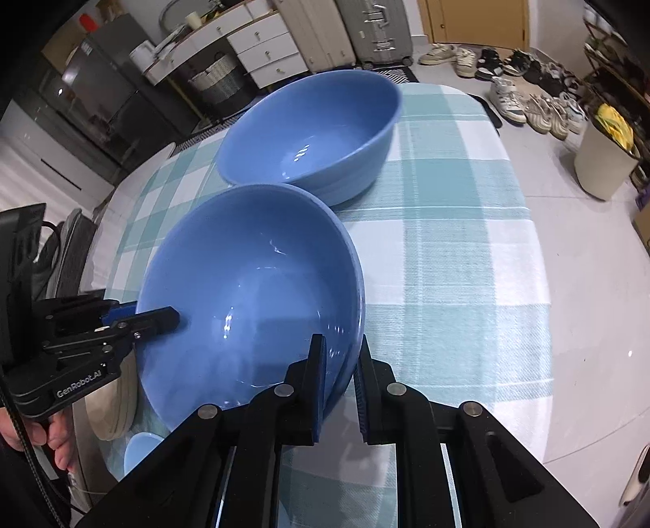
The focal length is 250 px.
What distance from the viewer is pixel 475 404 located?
0.066 metres

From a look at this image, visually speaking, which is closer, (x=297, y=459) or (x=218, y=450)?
(x=218, y=450)

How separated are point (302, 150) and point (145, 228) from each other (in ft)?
1.150

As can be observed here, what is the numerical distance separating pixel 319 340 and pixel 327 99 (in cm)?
24.5

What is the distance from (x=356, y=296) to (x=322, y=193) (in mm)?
101

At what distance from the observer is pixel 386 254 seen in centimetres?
20.5

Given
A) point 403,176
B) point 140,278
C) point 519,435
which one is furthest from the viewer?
point 140,278

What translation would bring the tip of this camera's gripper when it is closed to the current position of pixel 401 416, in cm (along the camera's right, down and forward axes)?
(1.9, 0.5, -6.2)

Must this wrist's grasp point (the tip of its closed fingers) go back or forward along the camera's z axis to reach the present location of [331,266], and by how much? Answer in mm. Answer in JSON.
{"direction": "forward", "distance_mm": 23}

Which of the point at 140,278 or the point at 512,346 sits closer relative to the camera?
the point at 512,346

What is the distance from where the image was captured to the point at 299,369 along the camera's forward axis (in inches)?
3.70

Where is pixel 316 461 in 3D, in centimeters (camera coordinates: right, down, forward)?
(-1.6, 14.4, 16.3)

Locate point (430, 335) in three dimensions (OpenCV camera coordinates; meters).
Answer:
(0.070, 0.039, 0.173)

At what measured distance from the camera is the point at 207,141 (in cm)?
39.3

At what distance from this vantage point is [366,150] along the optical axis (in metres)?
0.141

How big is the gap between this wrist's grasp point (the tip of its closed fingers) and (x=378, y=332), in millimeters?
65

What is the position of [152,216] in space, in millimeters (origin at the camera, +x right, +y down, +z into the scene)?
(-350, -125, 368)

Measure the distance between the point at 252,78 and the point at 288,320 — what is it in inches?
68.34

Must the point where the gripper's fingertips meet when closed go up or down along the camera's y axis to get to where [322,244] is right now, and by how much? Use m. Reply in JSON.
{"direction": "up", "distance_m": 0.059}

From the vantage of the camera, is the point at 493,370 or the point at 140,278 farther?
the point at 140,278

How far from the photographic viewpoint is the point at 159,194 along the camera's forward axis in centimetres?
39.0

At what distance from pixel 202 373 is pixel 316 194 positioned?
16.4 centimetres

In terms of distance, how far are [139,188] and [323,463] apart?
1.026 meters

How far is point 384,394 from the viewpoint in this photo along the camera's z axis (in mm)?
76

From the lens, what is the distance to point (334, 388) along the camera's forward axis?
0.320ft

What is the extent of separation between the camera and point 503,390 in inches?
5.52

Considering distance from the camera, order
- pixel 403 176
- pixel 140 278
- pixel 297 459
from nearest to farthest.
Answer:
pixel 297 459 → pixel 403 176 → pixel 140 278
